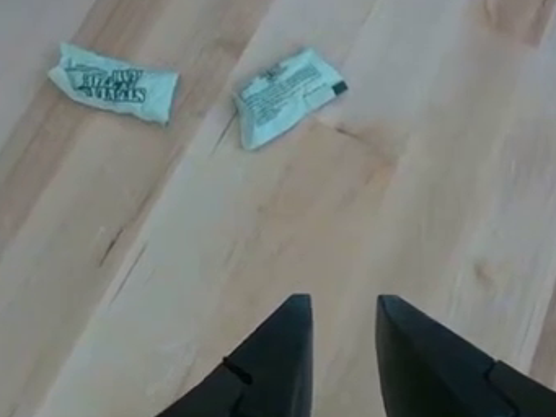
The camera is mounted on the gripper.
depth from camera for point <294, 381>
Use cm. ~6.9 centimeters
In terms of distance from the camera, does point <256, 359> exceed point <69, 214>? Nope
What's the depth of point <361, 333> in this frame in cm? ~22.1 centimeters
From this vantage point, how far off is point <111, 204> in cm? ~23.2 centimeters
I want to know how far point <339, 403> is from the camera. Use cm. ~21.1 centimeters
